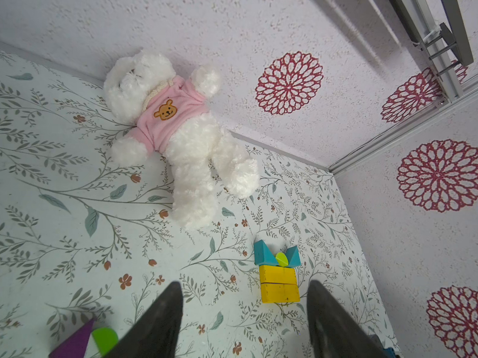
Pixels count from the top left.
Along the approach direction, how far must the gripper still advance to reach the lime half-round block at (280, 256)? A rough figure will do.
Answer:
0.24 m
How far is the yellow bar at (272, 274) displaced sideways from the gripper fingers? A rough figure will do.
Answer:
0.05 m right
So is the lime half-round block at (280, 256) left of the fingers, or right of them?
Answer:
right
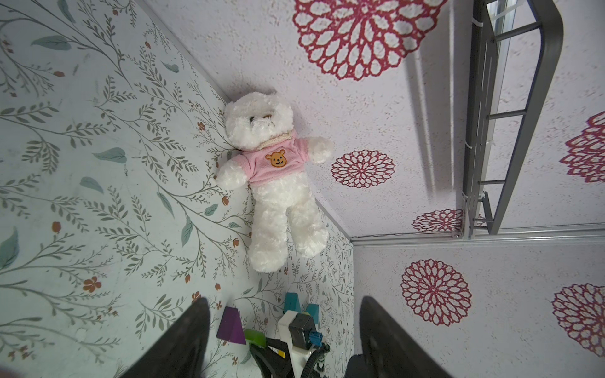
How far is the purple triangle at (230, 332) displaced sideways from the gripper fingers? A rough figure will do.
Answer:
0.02 m left
